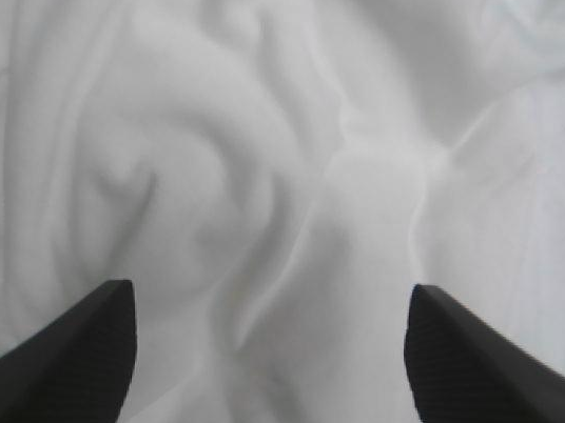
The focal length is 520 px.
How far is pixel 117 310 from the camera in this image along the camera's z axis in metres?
0.107

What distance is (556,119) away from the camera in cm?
18.2

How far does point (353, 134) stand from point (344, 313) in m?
0.068

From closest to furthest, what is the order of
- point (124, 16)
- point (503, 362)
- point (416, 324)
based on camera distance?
point (503, 362), point (416, 324), point (124, 16)

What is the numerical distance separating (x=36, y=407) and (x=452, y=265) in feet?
0.505

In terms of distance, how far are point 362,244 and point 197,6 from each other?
0.101 metres

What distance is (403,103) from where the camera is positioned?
0.577 feet

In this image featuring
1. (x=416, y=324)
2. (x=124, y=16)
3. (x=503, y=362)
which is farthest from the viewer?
(x=124, y=16)

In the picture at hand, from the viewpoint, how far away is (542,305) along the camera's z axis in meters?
0.199

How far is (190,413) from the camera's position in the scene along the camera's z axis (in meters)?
0.204

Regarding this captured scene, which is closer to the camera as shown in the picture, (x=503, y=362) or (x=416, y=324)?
(x=503, y=362)

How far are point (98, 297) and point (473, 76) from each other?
138mm

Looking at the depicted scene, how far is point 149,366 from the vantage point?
198mm

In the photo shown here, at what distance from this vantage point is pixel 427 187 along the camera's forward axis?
7.10 inches

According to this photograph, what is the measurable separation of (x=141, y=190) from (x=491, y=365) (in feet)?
0.414

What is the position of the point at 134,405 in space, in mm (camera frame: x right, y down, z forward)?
(-56, 74, 202)

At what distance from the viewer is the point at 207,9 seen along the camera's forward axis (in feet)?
0.548

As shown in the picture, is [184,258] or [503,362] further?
[184,258]

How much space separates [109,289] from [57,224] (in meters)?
0.084

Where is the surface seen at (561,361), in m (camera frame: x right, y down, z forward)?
(0.105, 0.056, 0.205)

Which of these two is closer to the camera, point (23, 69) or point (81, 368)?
point (81, 368)

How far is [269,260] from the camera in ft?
0.631

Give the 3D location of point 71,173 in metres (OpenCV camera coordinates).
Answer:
(-0.072, -0.013, 0.176)
